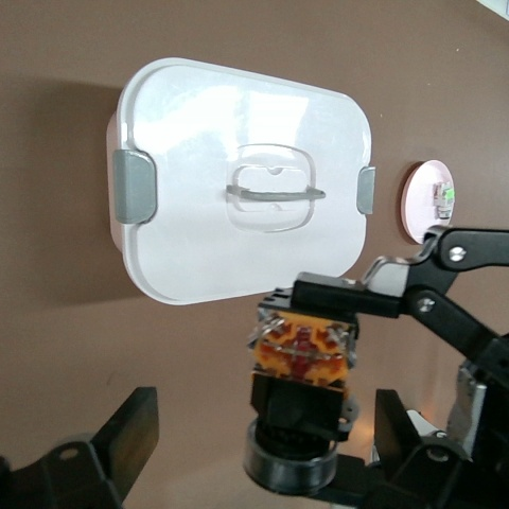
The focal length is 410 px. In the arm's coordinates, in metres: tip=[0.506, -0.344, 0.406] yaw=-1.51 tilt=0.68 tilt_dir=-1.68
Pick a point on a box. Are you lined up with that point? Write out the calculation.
Box: pixel (241, 207)
Going straight down, the gripper lands at: (265, 414)
Gap right in the picture ≈ 0.153 m (measured in the arm's xy plane; from this camera angle, the point appears left of the landing spot)
Gap up in the picture ≈ 0.063 m
Picture right, in the arm's axes = (cos(yaw), sin(yaw)) = (cos(-1.51), sin(-1.51)) = (0.061, -0.998)
Picture up, in the arm's axes = (-sin(yaw), cos(yaw)) = (0.998, 0.061)
Move = gap right · picture right + gap up · picture up = 0.153 · (0.061, -0.998) + 0.063 · (0.998, 0.061) = (0.072, -0.149) m
Goal = tip + move = (0.506, -0.344) + (0.072, -0.149) = (0.578, -0.493) m
Distance to move = √(0.072² + (-0.149)²) = 0.165 m
Lined up (within 0.02 m)? 0.165 ≥ 0.02, so no
